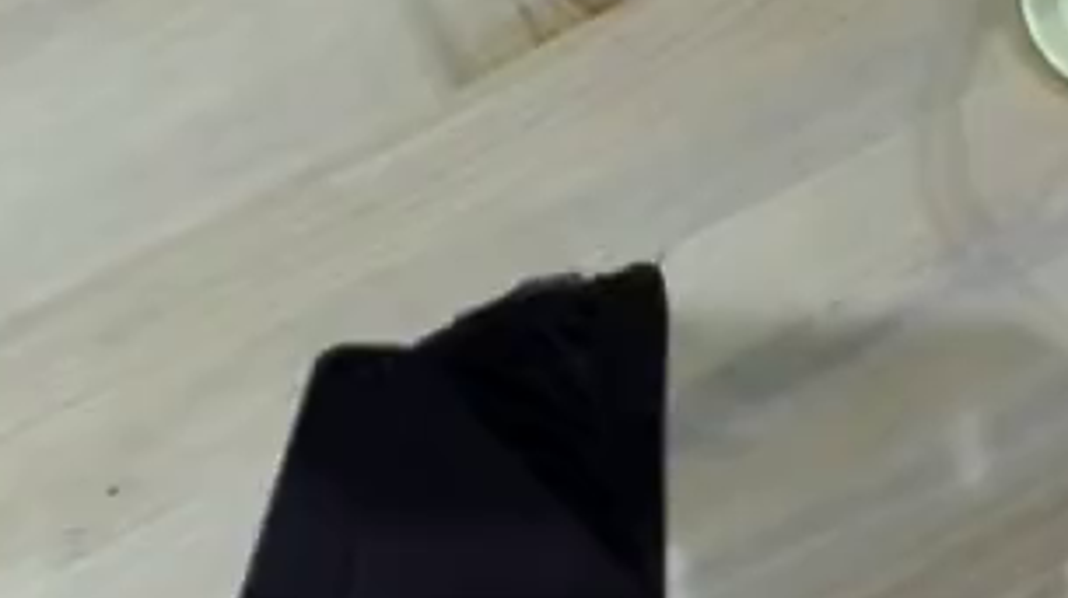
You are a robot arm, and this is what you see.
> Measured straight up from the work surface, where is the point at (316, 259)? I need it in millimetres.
0 millimeters.
